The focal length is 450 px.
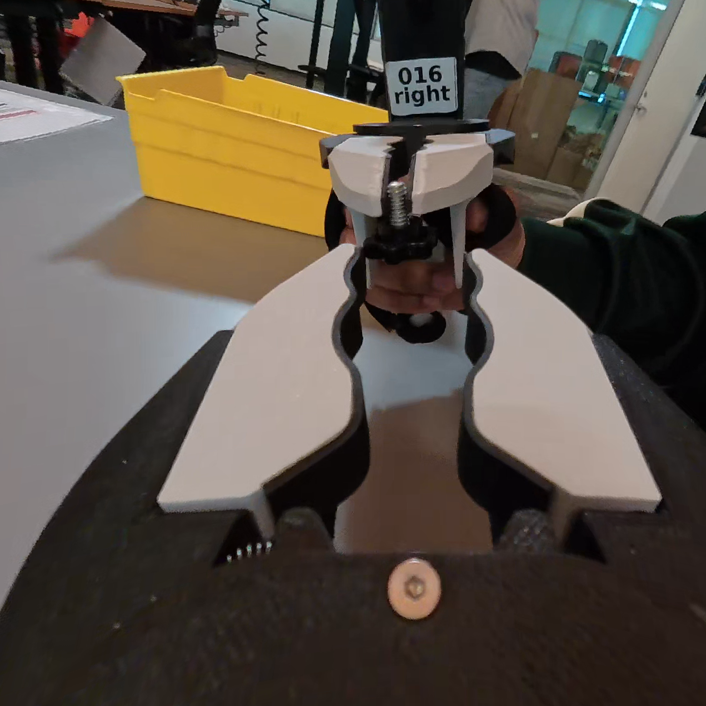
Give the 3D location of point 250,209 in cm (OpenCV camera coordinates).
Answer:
(-9.1, -14.0, 42.4)

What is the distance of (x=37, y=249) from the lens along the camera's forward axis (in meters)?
0.340

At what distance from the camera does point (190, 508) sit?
0.071 metres

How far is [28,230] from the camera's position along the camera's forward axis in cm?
35.7

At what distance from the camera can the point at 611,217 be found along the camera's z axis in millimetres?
290

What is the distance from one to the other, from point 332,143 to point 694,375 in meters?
0.276

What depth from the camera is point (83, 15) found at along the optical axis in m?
3.521

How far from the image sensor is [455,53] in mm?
211

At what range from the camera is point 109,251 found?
353 millimetres

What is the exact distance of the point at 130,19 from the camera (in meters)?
3.108

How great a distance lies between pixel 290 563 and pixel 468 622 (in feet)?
0.069

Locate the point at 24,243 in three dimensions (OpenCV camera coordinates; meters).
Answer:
(-0.222, -0.082, 0.342)

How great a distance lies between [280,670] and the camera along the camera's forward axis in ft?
0.168

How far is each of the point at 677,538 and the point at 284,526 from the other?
5.1cm

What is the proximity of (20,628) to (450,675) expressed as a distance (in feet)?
0.159

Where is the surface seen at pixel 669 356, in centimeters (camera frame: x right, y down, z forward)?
(22.7, 0.2, 29.0)
